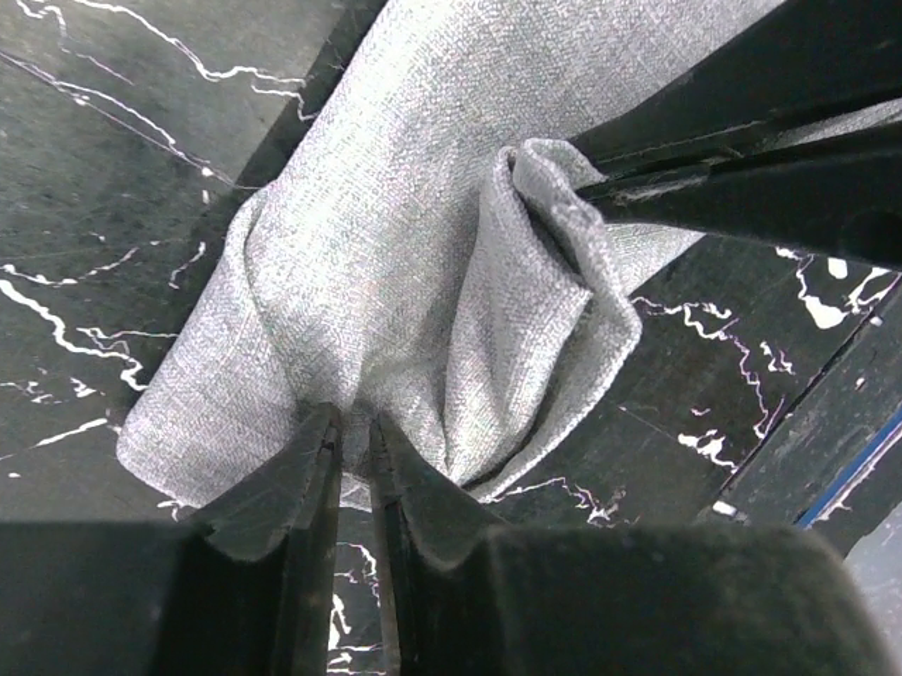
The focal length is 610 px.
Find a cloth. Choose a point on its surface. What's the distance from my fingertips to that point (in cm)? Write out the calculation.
Where the fingertips would meet: pixel (352, 416), depth ≈ 14.9 cm
Cloth: pixel (424, 309), depth ≈ 15.2 cm
Ahead = object depth − fingertip depth = 15.2 − 14.9 = 0.3 cm
Right of the fingertips ≈ 1.8 cm
Down from the fingertips ≈ -2.6 cm
Distance = √(ahead² + right² + down²) = √(0.3² + 1.8² + (-2.6)²) = 3.2 cm
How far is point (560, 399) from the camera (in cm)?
12.5
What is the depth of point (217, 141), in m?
0.134
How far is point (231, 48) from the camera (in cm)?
12.7
